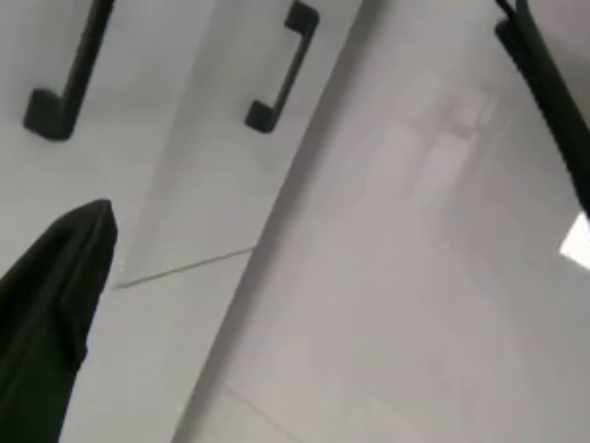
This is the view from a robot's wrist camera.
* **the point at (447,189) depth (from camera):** 0.636 meters.
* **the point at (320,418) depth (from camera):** 0.736 meters.
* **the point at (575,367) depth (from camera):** 0.611 meters.
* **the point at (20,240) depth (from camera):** 0.358 meters.
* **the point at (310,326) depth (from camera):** 0.716 meters.
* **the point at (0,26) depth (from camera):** 0.290 meters.
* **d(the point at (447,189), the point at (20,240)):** 0.411 meters.
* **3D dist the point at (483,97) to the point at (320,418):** 0.395 meters.
